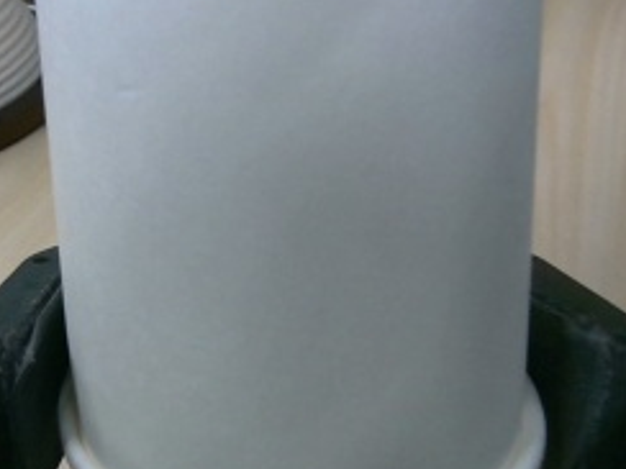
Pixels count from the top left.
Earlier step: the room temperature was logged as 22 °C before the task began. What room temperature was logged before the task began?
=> The room temperature was logged as 22 °C.
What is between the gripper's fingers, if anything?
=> A plain white paper cup
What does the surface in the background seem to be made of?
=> Light-coloured wood
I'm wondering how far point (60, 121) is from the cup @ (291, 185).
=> About 2.9 cm.
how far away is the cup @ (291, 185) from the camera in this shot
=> About 5.4 cm.
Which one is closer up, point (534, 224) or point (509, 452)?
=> Point (509, 452).
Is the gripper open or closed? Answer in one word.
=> Open
